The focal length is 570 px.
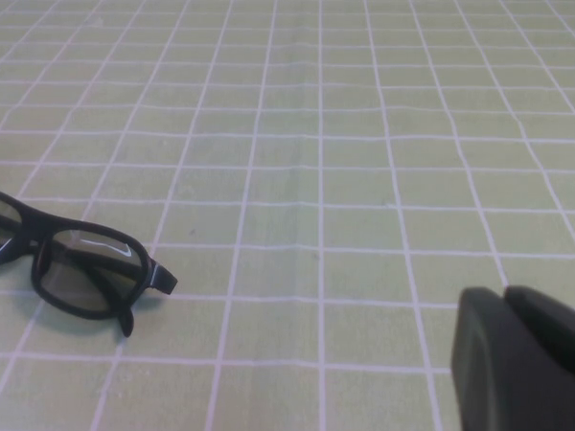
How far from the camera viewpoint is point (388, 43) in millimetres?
545

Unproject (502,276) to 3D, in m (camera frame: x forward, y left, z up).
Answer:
(0.314, -0.115, -0.033)

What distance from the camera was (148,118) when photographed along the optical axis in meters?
0.44

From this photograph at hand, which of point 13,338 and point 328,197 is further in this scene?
point 328,197

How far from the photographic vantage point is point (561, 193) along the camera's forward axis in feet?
1.21

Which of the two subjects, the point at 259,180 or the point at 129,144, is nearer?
the point at 259,180

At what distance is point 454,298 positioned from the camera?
0.986 ft

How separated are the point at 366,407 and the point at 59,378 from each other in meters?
0.14

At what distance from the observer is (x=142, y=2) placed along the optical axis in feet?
2.07

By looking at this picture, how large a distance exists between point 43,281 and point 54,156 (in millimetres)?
125

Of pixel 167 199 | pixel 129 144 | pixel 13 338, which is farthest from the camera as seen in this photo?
pixel 129 144

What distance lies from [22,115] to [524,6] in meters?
0.51

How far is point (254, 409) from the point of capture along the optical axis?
0.815 ft

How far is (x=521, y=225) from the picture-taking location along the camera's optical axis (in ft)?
1.13

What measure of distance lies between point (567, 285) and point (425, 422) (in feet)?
0.40

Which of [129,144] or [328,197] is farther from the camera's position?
[129,144]

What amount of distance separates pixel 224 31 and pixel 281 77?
115 millimetres

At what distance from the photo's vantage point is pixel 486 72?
0.50 metres

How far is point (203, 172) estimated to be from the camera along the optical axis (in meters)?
0.39

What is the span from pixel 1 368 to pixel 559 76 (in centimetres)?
46.7

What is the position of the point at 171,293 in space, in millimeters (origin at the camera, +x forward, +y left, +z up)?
(294, 60, -40)

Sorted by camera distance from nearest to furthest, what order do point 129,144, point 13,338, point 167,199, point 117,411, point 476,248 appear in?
1. point 117,411
2. point 13,338
3. point 476,248
4. point 167,199
5. point 129,144

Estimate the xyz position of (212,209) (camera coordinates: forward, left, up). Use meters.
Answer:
(0.354, 0.046, 0.004)
